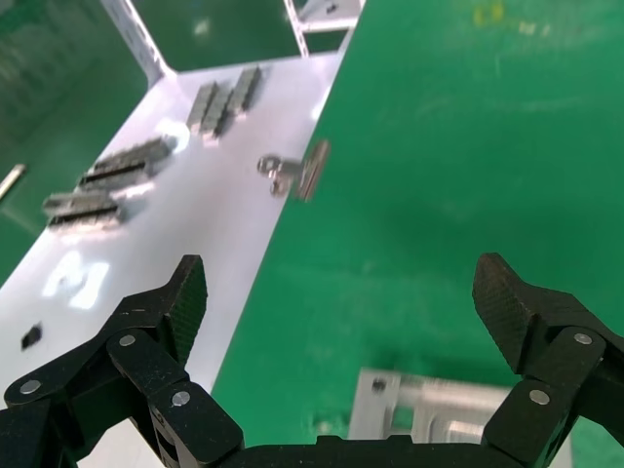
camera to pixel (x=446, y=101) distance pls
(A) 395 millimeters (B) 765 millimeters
A
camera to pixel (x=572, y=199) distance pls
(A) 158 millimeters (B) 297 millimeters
B
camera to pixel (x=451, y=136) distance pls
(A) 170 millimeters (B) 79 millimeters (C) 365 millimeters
C
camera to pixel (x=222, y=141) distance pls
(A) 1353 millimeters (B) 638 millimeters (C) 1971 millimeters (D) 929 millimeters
B
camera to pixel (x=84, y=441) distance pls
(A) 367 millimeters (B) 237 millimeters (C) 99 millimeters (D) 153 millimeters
C
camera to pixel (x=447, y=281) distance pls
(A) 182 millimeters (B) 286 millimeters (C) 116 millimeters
B
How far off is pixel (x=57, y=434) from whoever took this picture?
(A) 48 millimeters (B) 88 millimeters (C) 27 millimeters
B
